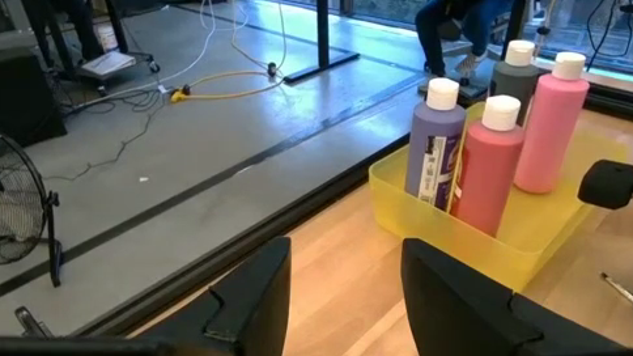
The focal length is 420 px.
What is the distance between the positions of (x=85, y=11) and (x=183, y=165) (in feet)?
5.581

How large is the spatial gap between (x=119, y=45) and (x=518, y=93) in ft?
11.168

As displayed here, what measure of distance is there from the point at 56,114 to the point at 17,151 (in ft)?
3.824

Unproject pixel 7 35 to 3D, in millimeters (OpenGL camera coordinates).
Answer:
(-1706, 782, -2272)

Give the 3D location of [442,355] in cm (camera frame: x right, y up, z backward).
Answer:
(2.4, -3.4, -8.1)

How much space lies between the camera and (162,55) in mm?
3544

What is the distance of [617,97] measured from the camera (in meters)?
0.718

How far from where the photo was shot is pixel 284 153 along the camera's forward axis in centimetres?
223.3

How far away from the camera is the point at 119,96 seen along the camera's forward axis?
288.1cm

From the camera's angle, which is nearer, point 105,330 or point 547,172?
point 105,330

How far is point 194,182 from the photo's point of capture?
202.8 centimetres

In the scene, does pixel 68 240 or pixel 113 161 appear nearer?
pixel 68 240

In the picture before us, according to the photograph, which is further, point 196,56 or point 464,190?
point 196,56

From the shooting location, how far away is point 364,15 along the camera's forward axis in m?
4.091

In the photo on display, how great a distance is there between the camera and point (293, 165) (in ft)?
7.002

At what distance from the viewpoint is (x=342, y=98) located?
2.781 m

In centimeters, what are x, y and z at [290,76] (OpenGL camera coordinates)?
(-18.8, 73.4, -307.0)

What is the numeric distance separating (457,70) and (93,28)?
2629 mm

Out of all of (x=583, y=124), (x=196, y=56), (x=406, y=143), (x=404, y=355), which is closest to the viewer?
(x=404, y=355)

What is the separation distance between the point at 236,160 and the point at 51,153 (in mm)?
1038

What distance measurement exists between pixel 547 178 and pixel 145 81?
309.5 cm

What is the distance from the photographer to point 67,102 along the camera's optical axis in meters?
2.713

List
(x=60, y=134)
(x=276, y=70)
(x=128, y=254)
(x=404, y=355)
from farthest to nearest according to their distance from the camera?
(x=276, y=70)
(x=60, y=134)
(x=128, y=254)
(x=404, y=355)
